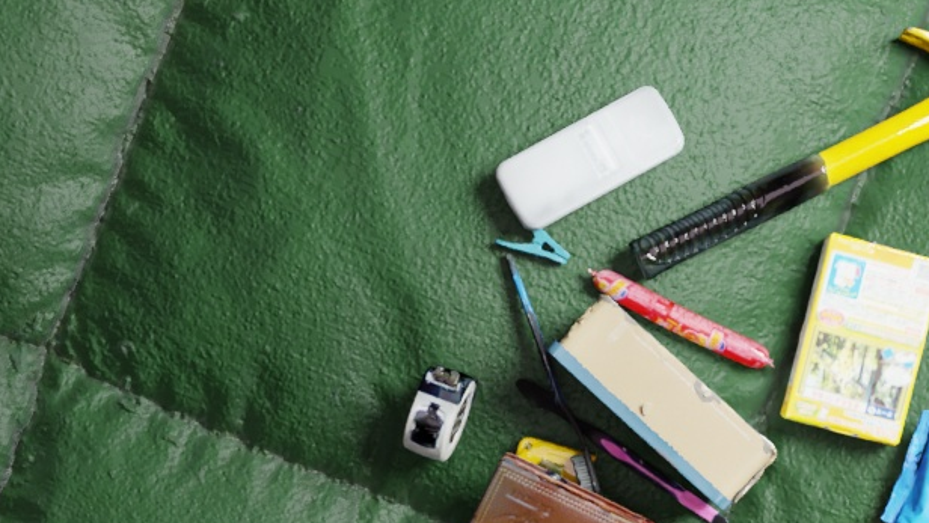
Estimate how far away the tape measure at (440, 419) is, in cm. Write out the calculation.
Opposite edges: (454, 370), (423, 456)
Real size across the view ≈ 6.6 cm
Apparent size = √((454 - 423)² + (456 - 370)²) = 91 px
Focal length ≈ 1380 px
Distance = focal length · real size / apparent size = 1380 · 6.6 / 91 = 100.1 cm
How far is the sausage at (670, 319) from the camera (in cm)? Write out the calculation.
Opposite edges: (589, 275), (773, 366)
Real size across the view ≈ 15.1 cm
Apparent size = √((773 - 589)² + (366 - 275)²) = 205 px
Distance = focal length · real size / apparent size = 1380 · 15.1 / 205 = 101.6 cm
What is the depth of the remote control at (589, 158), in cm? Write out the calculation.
Opposite edges: (507, 203), (672, 113)
Real size across the view ≈ 13.7 cm
Apparent size = √((672 - 507)² + (203 - 113)²) = 188 px
Distance = focal length · real size / apparent size = 1380 · 13.7 / 188 = 100.6 cm
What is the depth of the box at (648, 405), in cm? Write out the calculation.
Opposite edges: (576, 321), (754, 485)
Real size across the view ≈ 17.2 cm
Apparent size = √((754 - 576)² + (485 - 321)²) = 242 px
Distance = focal length · real size / apparent size = 1380 · 17.2 / 242 = 98.1 cm
